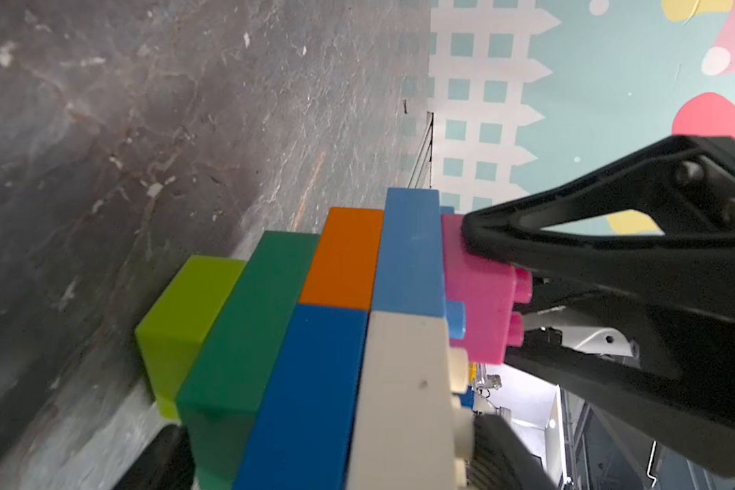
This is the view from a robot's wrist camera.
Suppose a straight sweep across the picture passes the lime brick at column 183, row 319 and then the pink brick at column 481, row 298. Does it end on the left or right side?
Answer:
right
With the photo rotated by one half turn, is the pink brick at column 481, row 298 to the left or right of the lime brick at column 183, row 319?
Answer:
left
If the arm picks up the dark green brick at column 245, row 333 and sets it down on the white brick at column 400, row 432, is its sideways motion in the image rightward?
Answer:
yes
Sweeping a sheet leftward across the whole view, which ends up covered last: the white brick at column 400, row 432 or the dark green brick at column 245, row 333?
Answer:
the dark green brick
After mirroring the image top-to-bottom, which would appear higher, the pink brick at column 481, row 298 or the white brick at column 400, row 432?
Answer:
the white brick
